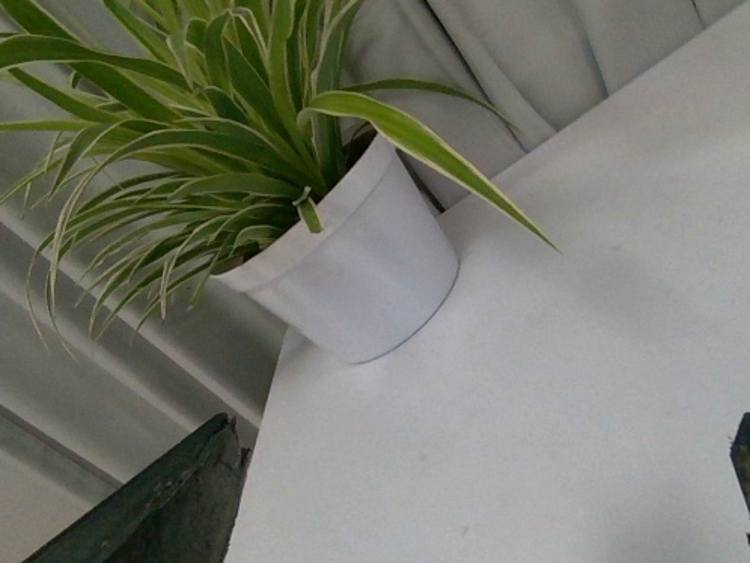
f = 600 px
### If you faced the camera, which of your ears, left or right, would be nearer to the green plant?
right

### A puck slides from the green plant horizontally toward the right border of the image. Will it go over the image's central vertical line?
yes

